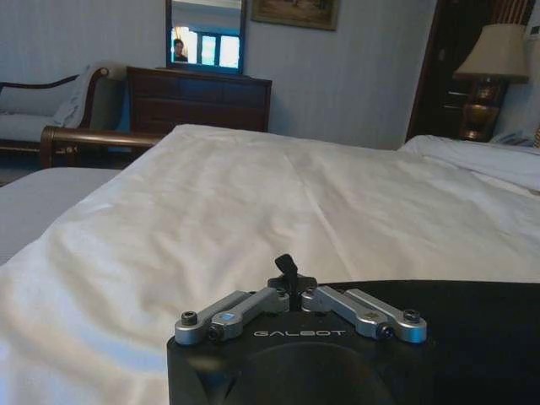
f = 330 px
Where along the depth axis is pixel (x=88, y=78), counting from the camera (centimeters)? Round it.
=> I'd estimate 236 centimeters.
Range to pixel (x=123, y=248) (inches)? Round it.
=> Around 15 inches.
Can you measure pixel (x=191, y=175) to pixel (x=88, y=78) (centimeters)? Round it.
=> ~218 centimeters
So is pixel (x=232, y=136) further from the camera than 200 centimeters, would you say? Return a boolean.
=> false
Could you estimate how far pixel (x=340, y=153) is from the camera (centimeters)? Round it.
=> Close to 112 centimeters.
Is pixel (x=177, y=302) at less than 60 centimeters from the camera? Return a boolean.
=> true
